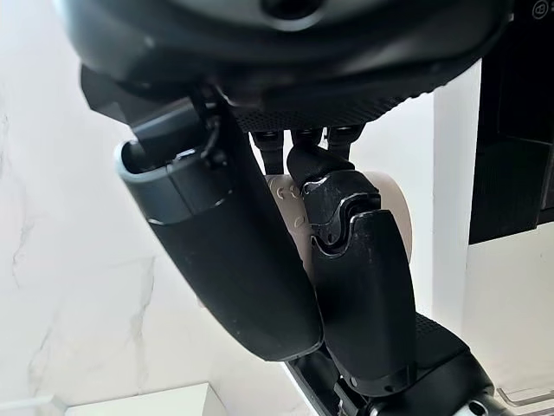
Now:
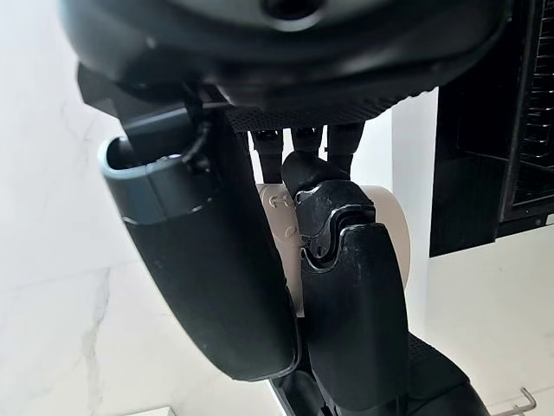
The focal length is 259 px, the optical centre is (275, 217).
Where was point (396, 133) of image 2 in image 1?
[437, 126]
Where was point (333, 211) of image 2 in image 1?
moved
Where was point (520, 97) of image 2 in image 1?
out of view
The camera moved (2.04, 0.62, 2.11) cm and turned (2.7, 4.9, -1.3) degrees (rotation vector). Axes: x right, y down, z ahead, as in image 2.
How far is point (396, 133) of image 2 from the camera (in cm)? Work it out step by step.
Match in image 1: (437, 126)
Lens distortion: small
Without the rotation = (437, 126) rotated by (-2.7, -4.9, 1.3) degrees = (407, 147)
Parallax in y = 147 − 133 = 14 px
Pixels from centre = 147 − 217 = -70 px
Depth = (focal length × move down − pixels from centre × move ahead) / parallax = (259 × 0.62 − (-70) × 2.11) / 14 = (160.58 − (-147.7)) / 14 = 308.28 / 14 = 22.0 cm
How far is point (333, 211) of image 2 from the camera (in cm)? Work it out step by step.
Match in image 1: it moved, so can't triangulate
Depth by eye ≈ 7.3 cm
